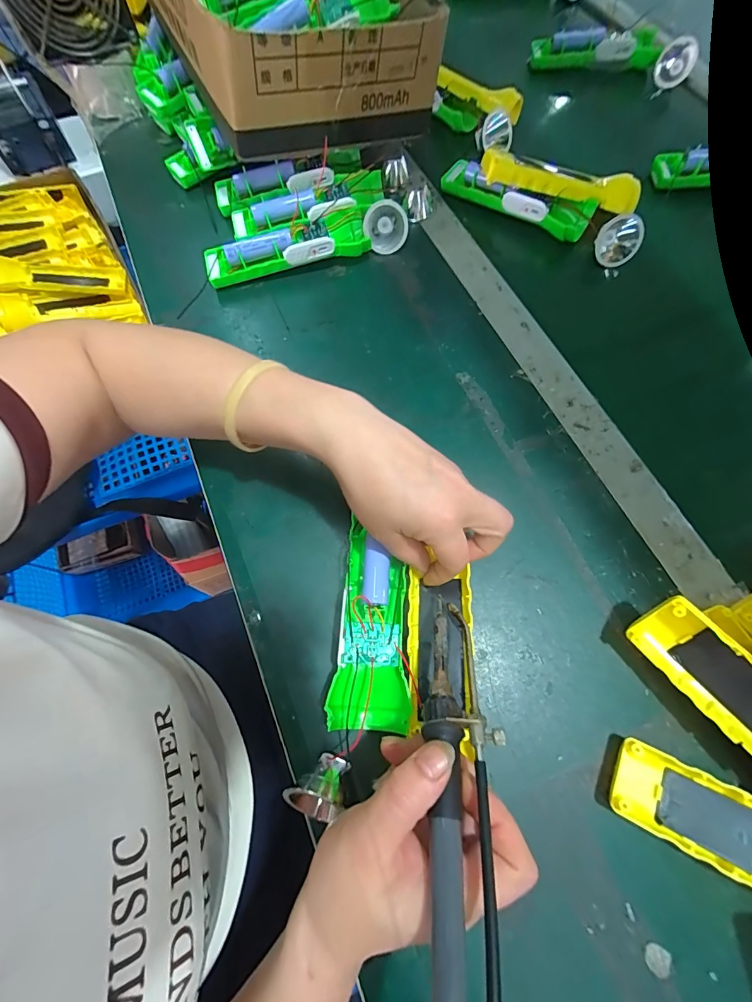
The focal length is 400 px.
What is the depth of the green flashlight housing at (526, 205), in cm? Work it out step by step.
Edge pixels: (441, 176), (588, 227)
Physical span ≈ 16.7 cm
Span in the image = √((588 - 441)² + (227 - 176)²) = 156 px
Depth = focal length × physical span / span in the image = 400 × 16.7 / 156 = 42.8 cm
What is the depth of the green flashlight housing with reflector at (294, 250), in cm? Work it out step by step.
Edge pixels: (204, 262), (409, 220)
Physical span ≈ 21.2 cm
Span in the image = √((409 - 204)² + (262 - 220)²) = 209 px
Depth = focal length × physical span / span in the image = 400 × 21.2 / 209 = 40.6 cm
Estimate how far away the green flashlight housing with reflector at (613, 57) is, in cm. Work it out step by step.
Edge pixels: (534, 39), (695, 65)
Physical span ≈ 21.9 cm
Span in the image = √((695 - 534)² + (65 - 39)²) = 163 px
Depth = focal length × physical span / span in the image = 400 × 21.9 / 163 = 53.7 cm
